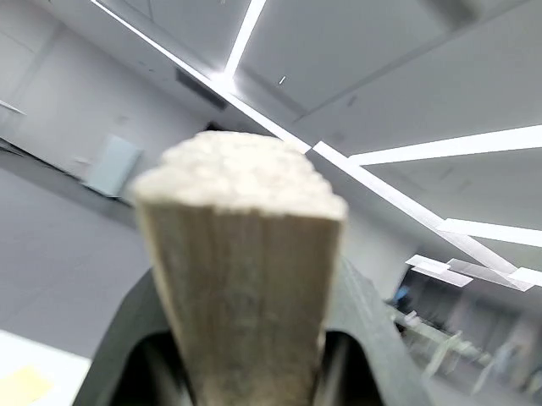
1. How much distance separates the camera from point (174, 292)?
About 57 mm.
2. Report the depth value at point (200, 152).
About 65 mm.
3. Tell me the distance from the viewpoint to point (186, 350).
About 60 mm.
